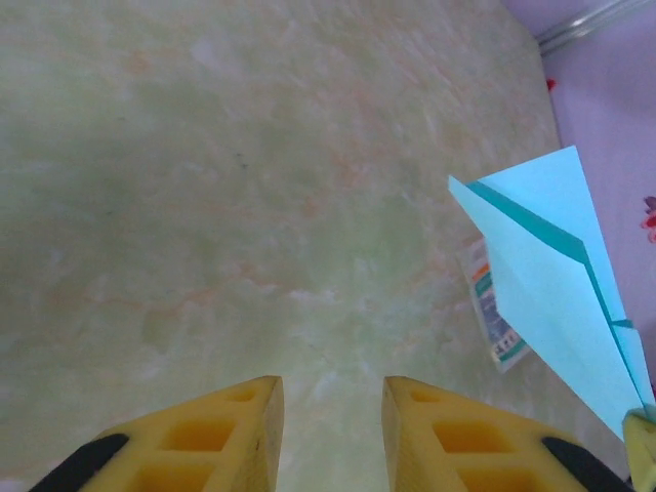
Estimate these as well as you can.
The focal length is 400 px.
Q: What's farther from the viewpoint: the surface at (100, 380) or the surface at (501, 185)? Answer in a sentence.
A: Of the surface at (100, 380) and the surface at (501, 185), the one with the larger depth is the surface at (501, 185).
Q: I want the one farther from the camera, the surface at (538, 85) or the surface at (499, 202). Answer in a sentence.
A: Of the surface at (538, 85) and the surface at (499, 202), the more remote from the camera is the surface at (538, 85).
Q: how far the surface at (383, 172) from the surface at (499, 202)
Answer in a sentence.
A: The surface at (499, 202) lies at a distance from the surface at (383, 172) of about 10.5 centimeters.
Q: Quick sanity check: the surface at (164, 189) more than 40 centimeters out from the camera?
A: No
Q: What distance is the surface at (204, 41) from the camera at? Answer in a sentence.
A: The depth at the surface at (204, 41) is 23.3 centimeters.
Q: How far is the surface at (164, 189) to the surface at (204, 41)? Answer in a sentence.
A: Going straight from the surface at (164, 189) to the surface at (204, 41) covers 9.8 centimeters.
